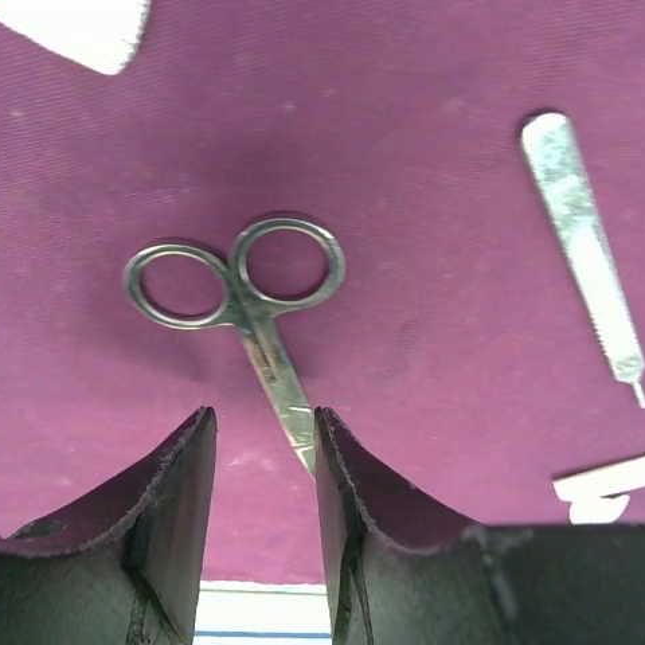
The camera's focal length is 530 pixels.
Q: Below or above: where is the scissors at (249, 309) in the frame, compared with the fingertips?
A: The scissors at (249, 309) appears above the fingertips in the frame.
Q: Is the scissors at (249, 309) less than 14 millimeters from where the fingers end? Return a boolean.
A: False
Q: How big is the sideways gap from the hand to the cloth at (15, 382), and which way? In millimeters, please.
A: 74 millimeters left, approximately.
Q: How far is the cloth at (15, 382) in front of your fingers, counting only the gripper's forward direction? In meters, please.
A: 0.009 meters along the approach axis.
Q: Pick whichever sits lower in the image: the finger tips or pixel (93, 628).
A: Pixel (93, 628) is lower in the image.
